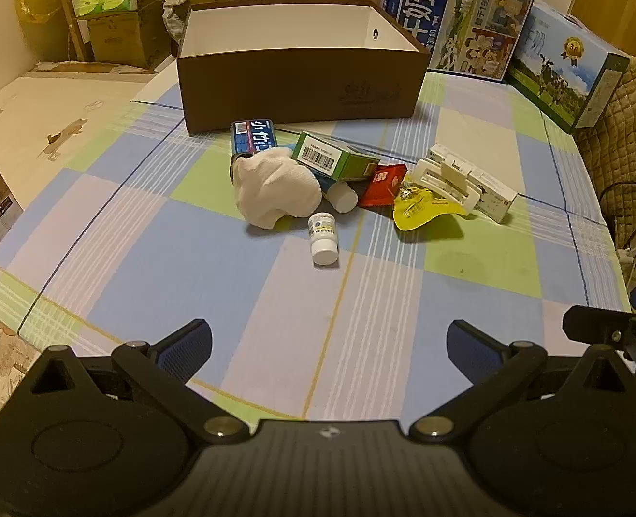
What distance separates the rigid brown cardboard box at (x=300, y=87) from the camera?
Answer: 0.431 m.
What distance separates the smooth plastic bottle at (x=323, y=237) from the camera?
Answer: 0.341 m.
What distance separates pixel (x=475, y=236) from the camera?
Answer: 0.393 m.
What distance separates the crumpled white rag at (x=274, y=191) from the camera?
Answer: 0.331 m.
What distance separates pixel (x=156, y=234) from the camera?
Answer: 0.354 m.
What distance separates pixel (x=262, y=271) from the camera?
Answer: 0.341 m.
